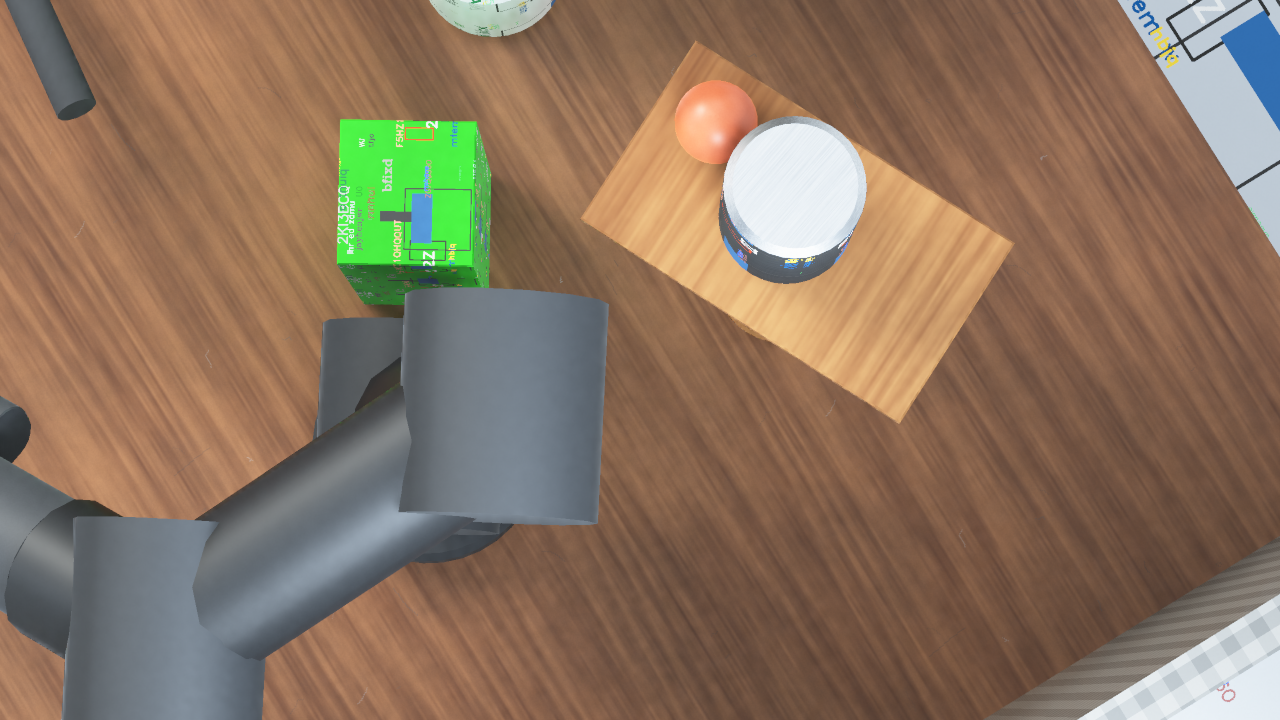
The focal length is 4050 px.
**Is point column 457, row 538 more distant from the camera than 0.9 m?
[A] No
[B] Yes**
[B] Yes

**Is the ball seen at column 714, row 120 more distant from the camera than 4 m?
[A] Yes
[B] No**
[B] No

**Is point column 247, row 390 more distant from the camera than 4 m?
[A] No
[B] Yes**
[A] No

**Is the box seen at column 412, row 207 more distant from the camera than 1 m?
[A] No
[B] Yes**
[B] Yes

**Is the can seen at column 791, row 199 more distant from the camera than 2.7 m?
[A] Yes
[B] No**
[B] No

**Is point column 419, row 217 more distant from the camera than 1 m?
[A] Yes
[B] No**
[A] Yes

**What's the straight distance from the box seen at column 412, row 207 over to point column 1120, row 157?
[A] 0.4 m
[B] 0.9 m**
[A] 0.4 m

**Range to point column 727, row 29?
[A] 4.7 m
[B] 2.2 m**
[B] 2.2 m

